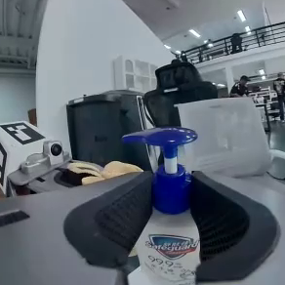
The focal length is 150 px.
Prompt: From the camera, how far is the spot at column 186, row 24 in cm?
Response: I'd estimate 469.0 centimeters.

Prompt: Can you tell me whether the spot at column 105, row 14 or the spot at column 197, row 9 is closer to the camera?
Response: The spot at column 105, row 14, it seems.

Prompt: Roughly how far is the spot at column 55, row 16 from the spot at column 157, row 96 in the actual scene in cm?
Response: Around 124.8 centimeters.

